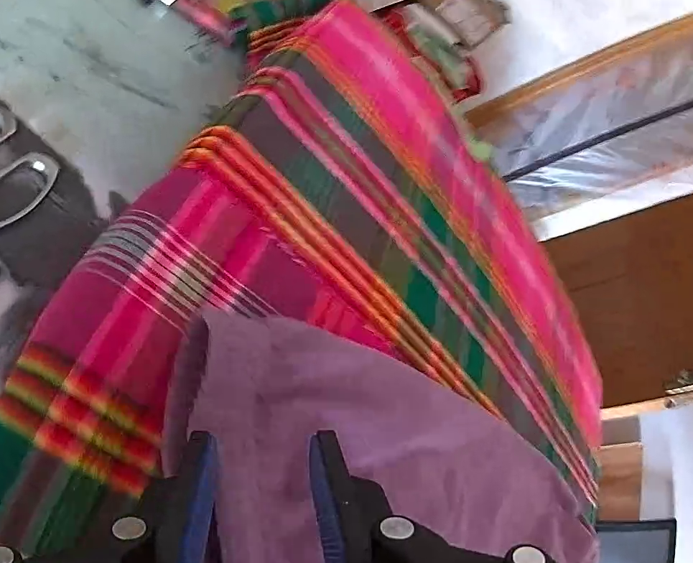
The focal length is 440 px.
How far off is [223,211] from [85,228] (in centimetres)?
13.4

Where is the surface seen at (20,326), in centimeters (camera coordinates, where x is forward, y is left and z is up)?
(20.5, 18.8, -2.2)

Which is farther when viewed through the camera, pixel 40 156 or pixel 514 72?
pixel 514 72

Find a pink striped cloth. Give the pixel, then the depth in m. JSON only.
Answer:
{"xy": [342, 169], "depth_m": 0.262}

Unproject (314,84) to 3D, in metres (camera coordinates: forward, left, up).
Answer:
(0.271, 0.017, 0.130)

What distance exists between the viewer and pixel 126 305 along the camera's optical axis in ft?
0.472

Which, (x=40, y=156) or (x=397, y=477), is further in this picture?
(x=40, y=156)

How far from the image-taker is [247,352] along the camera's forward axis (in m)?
0.156

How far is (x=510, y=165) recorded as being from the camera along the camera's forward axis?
170.1 cm

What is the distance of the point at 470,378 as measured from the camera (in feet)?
1.022

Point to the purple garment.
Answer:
(342, 435)

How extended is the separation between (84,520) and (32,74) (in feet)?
1.030

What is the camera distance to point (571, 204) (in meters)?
1.747

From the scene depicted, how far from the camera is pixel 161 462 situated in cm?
13.4

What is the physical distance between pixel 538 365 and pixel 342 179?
31.7 cm

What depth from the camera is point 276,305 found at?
0.195 metres

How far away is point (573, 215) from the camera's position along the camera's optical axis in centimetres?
178.8

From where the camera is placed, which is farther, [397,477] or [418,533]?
[397,477]

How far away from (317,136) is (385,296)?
0.103 meters

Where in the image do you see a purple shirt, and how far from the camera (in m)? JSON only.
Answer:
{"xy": [426, 459], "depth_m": 0.218}
